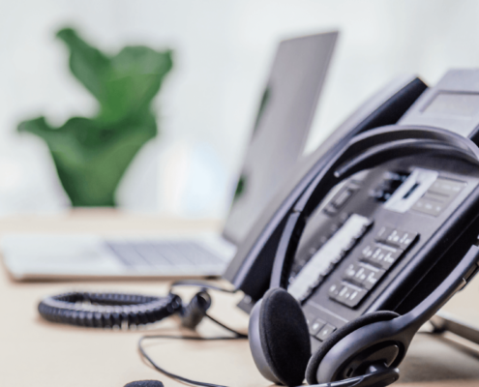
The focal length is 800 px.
true length of the headset ear cushion seen at (341, 336) (m):
0.055
farthest of the laptop keyboard and the phone keypad:
laptop keyboard
